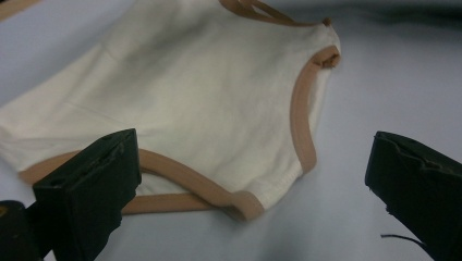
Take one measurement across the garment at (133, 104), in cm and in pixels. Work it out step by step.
Real size ≈ 24.7 cm
Edge pixels: (15, 99), (318, 113)
Size in the image = sqrt((318 - 15)^2 + (113 - 99)^2) = 303 px
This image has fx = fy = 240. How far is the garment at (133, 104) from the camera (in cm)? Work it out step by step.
Distance from the camera = focal length * real size / size in the image = 240 * 24.7 / 303 = 19.6 cm
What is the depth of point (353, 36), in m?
0.244
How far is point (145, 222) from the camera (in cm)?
13.5
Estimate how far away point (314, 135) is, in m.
0.170
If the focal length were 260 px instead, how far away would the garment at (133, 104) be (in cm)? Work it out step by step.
Distance from the camera = focal length * real size / size in the image = 260 * 24.7 / 303 = 21.2 cm
